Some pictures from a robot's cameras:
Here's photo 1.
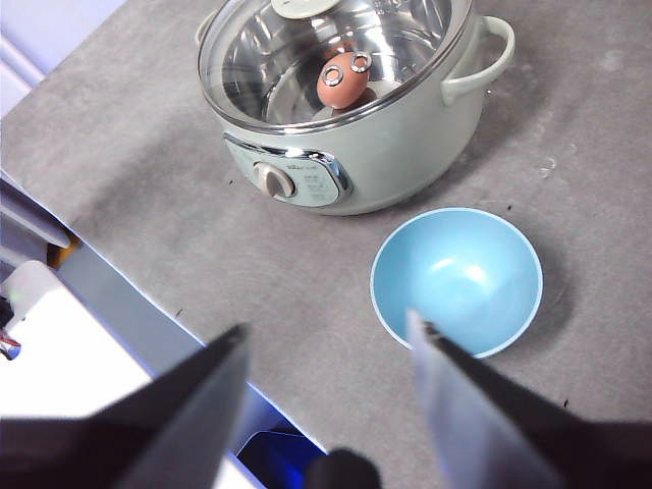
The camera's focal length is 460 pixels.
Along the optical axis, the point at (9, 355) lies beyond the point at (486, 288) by 13.4 centimetres.
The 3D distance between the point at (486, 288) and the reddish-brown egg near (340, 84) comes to 22.5 centimetres.
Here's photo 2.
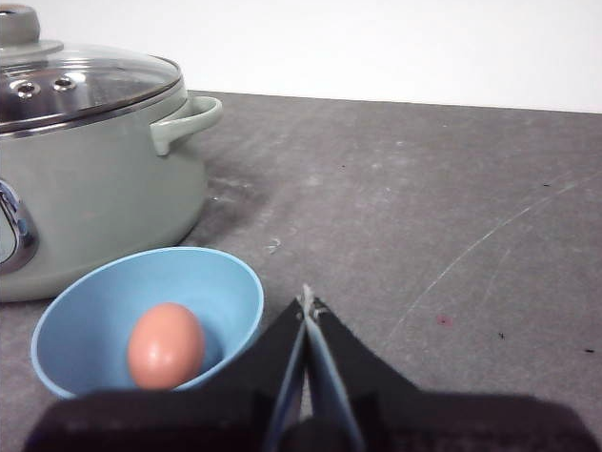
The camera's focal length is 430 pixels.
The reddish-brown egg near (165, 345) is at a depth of 24.1 centimetres.
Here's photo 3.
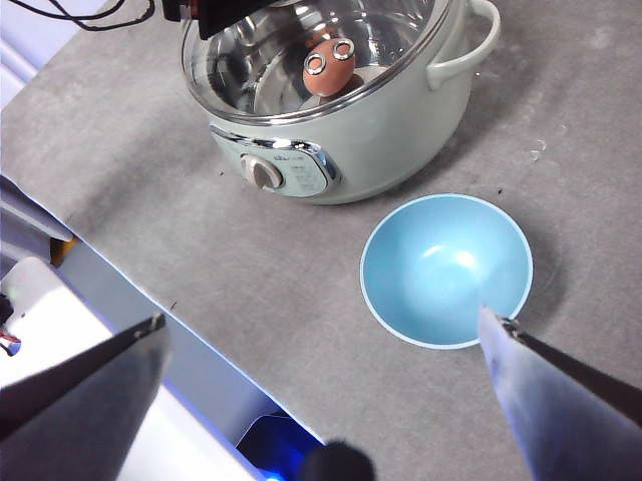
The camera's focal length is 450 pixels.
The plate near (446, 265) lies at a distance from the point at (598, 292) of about 11.0 centimetres.
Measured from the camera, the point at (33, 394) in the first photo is 47.1 centimetres away.
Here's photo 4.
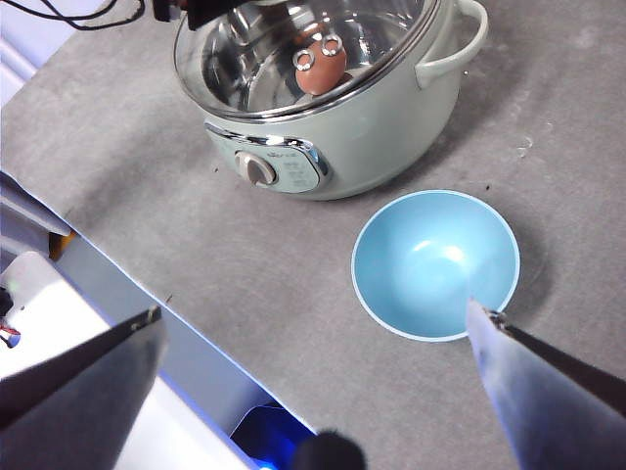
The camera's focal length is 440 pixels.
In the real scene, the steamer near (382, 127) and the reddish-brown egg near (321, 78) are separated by 10.8 centimetres, point to point.
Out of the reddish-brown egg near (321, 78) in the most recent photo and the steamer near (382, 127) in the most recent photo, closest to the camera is the steamer.
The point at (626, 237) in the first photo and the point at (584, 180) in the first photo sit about 6.1 centimetres from each other.
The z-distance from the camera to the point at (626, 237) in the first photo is 36.4 centimetres.
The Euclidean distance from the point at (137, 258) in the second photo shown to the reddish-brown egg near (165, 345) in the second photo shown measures 6.6 centimetres.
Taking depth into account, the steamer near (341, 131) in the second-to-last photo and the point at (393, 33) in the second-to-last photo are 17.3 centimetres apart.
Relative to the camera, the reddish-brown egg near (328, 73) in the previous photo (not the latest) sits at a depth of 41.7 centimetres.
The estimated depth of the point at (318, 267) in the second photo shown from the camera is 35.8 centimetres.
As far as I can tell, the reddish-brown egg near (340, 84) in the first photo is 42.6 centimetres from the camera.
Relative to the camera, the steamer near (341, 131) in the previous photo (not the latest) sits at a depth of 33.4 centimetres.
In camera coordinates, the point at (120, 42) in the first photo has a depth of 74.6 centimetres.
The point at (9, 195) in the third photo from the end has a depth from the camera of 26.6 centimetres.
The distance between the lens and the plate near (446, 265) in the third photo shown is 37.2 centimetres.
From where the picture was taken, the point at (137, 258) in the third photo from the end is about 27.9 centimetres away.
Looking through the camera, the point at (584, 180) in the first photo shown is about 39.7 centimetres away.
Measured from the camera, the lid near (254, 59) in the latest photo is 46.3 centimetres away.
